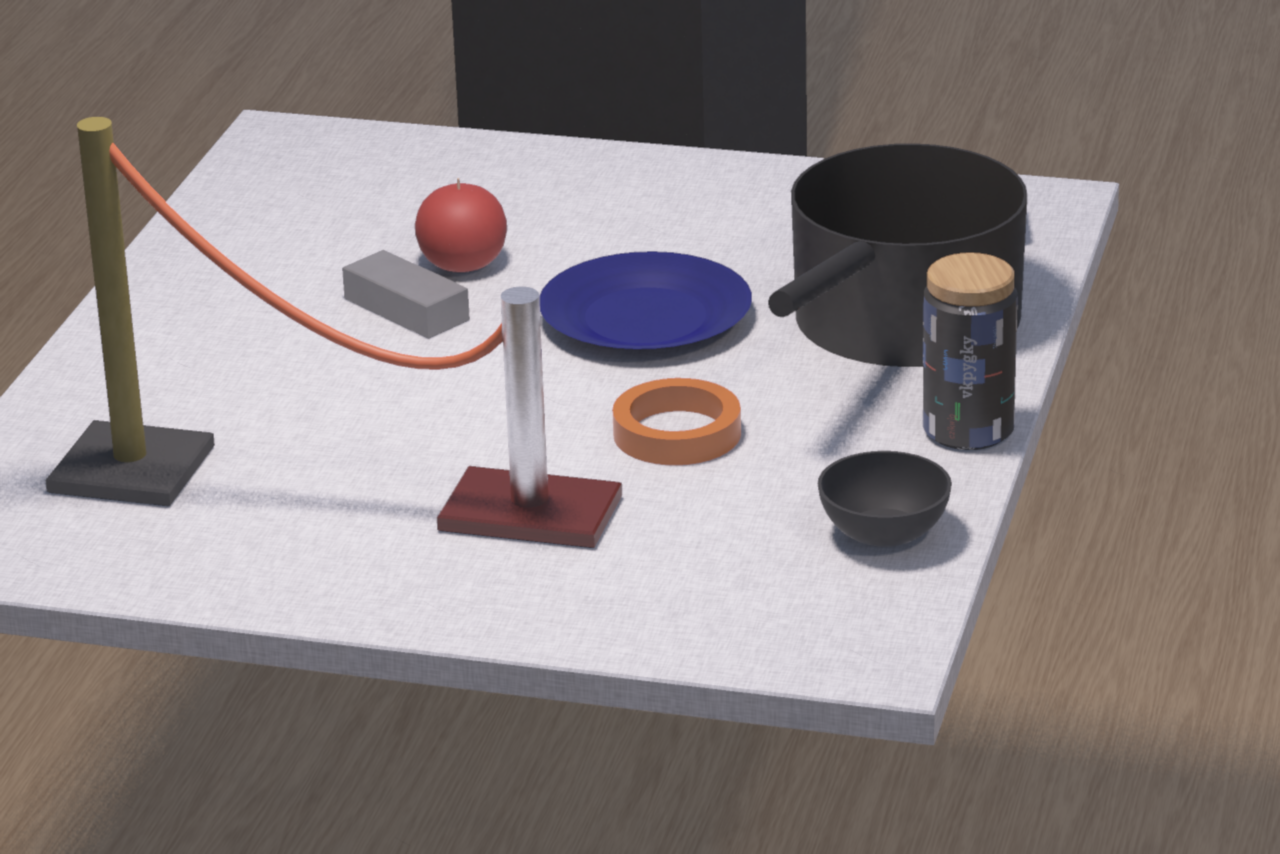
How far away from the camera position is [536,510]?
9.629 feet

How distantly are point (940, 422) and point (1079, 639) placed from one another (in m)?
1.46

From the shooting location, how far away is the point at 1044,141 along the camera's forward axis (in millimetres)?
5653

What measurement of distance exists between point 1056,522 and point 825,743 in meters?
0.57

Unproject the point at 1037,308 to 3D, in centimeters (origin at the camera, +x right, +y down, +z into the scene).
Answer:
(34.2, -10.2, 324.2)

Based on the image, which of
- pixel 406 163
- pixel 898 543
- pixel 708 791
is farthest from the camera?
pixel 708 791

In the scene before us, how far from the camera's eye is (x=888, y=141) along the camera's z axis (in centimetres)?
566.9

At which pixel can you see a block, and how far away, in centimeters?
(406, 293), 323.0 centimeters

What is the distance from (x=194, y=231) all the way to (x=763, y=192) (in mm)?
716

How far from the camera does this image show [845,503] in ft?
9.63

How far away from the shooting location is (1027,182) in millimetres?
3462

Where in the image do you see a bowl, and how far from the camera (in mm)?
[884, 496], 2946 mm

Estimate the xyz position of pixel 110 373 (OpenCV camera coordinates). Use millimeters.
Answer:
(-419, -42, 2983)

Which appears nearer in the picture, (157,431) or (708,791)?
(157,431)

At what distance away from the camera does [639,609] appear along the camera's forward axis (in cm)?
283.1

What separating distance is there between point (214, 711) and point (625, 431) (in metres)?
1.45

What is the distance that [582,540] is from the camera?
9.541 feet

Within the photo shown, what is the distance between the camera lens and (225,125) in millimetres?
5790

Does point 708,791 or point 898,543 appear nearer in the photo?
point 898,543
